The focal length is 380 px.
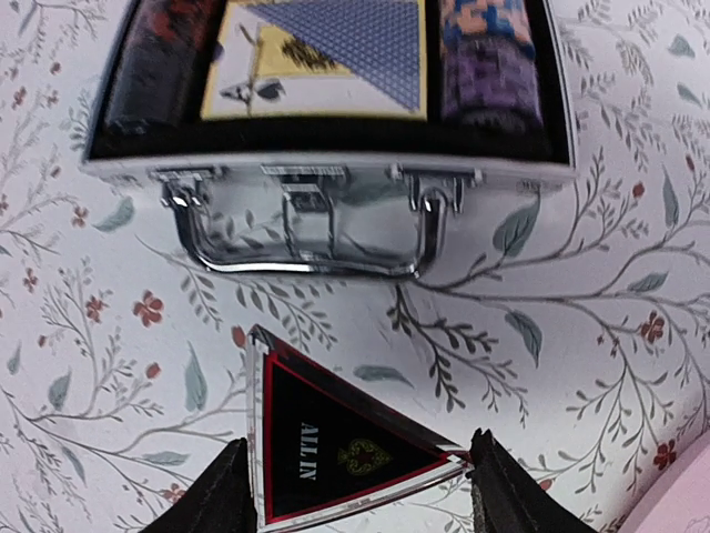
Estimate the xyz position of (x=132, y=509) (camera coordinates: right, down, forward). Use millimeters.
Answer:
(-122, 133, 151)

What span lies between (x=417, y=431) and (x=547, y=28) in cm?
16.1

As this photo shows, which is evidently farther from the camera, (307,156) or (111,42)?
(111,42)

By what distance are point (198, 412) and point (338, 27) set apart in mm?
179

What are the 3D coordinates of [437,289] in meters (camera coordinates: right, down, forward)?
(0.033, 0.010, 0.152)

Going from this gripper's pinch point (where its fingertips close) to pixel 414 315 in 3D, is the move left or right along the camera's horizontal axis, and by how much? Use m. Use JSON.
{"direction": "right", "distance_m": 0.022}

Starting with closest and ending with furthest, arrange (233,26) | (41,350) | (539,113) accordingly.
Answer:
1. (539,113)
2. (233,26)
3. (41,350)

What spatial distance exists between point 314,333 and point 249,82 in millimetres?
106

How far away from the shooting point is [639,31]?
15.6cm

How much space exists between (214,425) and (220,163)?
0.371 feet

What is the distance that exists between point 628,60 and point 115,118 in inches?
10.25

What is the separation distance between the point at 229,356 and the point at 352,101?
116 millimetres

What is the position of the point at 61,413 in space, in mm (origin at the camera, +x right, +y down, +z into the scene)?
(-166, 84, 157)

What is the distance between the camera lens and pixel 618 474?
141 millimetres

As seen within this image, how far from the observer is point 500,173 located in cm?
12.5

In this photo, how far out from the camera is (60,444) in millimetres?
156

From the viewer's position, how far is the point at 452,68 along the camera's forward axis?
0.12 meters

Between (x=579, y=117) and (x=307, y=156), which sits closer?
(x=307, y=156)

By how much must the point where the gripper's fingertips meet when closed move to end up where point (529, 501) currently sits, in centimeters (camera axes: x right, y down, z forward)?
(3.2, -0.7, -3.5)

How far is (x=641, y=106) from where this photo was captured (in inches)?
6.04

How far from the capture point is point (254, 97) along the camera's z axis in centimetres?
13.5

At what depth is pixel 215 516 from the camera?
6.0 cm

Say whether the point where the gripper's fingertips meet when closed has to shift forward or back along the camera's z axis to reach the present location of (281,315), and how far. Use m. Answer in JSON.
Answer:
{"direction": "forward", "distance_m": 0.061}

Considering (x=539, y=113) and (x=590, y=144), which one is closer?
(x=539, y=113)

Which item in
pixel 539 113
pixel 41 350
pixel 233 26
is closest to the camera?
pixel 539 113

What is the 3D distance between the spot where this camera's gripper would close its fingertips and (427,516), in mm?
88

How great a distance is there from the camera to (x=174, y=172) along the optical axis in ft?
0.43
